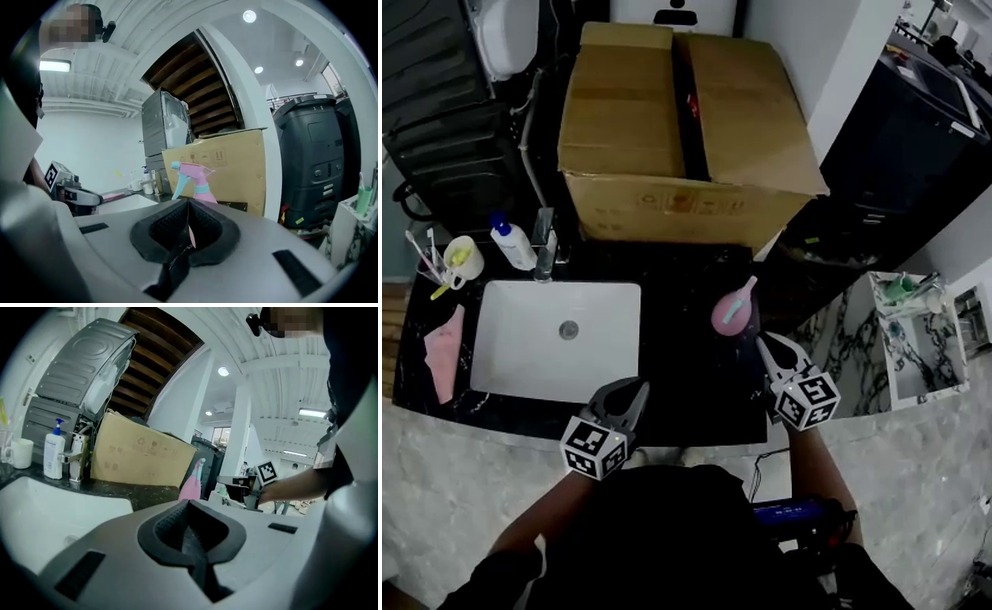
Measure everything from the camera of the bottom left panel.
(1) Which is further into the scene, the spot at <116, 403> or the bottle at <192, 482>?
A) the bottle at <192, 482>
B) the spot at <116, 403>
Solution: B
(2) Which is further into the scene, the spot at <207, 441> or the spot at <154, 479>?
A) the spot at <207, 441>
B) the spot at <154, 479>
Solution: A
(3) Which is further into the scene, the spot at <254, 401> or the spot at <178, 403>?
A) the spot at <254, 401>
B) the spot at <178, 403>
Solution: A
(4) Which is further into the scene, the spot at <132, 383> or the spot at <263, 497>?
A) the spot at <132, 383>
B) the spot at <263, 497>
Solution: A
